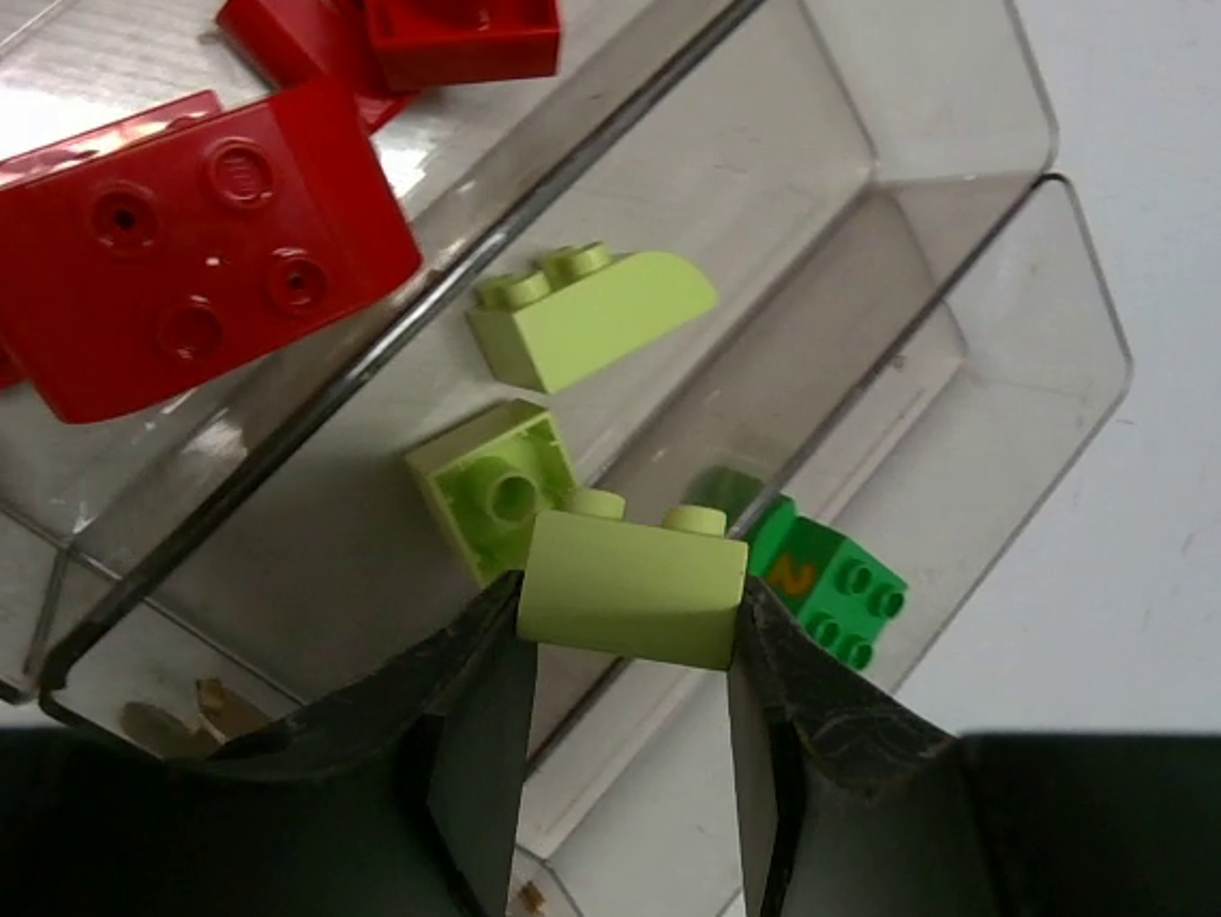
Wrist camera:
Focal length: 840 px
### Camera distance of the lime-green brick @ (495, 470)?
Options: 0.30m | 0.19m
0.19m

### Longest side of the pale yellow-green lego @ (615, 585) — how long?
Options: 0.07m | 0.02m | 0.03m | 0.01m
0.03m

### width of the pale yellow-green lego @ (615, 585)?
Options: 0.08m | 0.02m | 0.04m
0.02m

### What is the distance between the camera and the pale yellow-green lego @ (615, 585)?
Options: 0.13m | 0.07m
0.13m

